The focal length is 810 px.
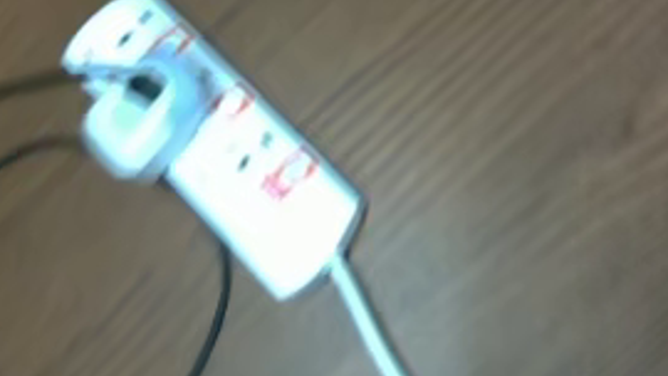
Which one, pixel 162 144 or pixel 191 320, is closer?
pixel 162 144

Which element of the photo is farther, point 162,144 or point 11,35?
point 11,35

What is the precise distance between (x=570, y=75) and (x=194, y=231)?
0.22 m

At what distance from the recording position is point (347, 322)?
441 mm

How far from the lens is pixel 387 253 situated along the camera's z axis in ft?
1.45

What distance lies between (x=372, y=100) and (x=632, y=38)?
13.7 centimetres

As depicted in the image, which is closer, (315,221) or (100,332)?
(315,221)

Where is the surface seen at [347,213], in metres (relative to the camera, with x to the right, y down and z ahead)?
(0.006, 0.014, 0.425)

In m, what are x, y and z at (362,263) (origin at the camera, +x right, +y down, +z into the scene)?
(0.015, 0.042, 0.444)

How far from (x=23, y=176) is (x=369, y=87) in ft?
0.74

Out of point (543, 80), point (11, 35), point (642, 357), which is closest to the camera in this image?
point (642, 357)

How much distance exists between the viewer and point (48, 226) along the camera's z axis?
48.8 cm

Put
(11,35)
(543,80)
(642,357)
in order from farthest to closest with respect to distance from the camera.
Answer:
1. (11,35)
2. (543,80)
3. (642,357)

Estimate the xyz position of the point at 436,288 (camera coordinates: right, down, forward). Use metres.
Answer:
(0.054, 0.054, 0.435)

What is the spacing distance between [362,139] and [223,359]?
147 millimetres

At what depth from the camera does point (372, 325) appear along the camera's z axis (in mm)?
432

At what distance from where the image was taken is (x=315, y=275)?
42.4 cm

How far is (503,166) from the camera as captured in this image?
439 mm

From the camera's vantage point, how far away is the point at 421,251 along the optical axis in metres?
0.44

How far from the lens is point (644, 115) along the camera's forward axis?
1.413 feet

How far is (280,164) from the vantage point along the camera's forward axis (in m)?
0.43

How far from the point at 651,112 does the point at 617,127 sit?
1.8cm
